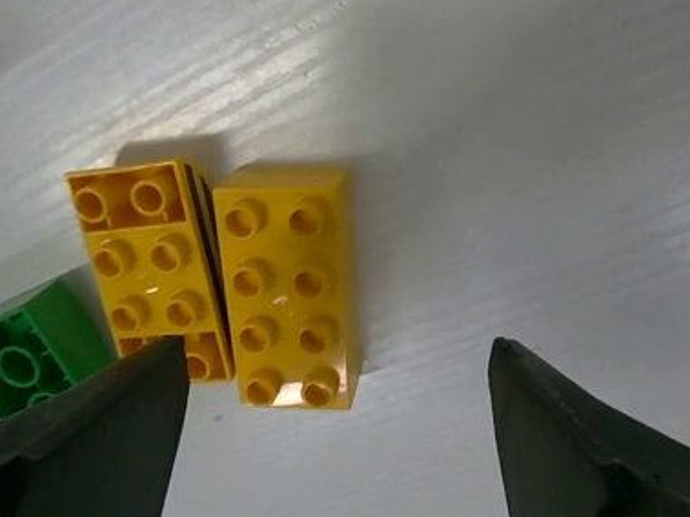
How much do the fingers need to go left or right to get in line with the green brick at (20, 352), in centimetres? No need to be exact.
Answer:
About 9 centimetres left, I think.
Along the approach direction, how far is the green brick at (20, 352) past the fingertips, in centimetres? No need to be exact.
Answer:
3 centimetres or so.
